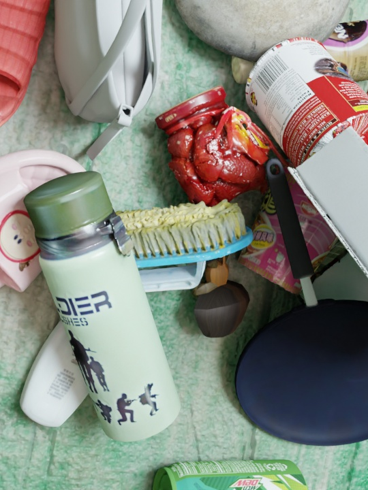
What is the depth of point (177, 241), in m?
0.540
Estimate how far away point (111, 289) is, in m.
0.491
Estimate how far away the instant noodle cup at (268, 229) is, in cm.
62.1
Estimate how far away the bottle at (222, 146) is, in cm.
58.0
